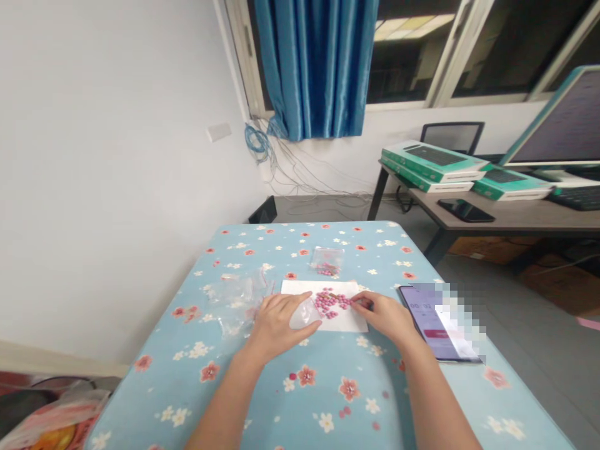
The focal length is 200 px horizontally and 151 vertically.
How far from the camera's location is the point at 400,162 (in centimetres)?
92.3

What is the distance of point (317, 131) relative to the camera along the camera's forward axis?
1665 mm

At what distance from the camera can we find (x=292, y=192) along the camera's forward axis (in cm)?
225.3

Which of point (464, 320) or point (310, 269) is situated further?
point (310, 269)

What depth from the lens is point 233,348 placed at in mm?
340

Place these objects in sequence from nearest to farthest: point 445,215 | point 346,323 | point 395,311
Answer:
point 395,311 → point 346,323 → point 445,215

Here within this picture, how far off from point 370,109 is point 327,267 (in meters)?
1.892

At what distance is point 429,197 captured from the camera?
0.693 meters

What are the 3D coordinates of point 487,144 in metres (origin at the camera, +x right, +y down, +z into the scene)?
(1.495, -0.853, 1.642)

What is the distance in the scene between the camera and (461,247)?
1334 millimetres

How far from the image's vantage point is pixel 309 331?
0.314 meters

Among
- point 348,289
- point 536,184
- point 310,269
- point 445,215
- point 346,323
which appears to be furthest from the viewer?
point 536,184

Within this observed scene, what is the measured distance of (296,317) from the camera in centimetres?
35.4

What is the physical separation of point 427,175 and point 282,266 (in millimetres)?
697

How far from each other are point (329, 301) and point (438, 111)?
7.309ft

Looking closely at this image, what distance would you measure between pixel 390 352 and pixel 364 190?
2.116 metres

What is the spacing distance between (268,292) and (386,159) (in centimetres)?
104.2

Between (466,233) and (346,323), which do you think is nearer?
(346,323)

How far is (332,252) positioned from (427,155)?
2.365ft

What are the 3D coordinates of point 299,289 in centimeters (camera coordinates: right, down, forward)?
(-0.2, 19.1, 44.2)

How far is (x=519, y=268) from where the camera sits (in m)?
1.149

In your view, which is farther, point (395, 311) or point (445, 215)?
point (445, 215)

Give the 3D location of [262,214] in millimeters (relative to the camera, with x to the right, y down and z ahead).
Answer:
(-272, -99, 1450)
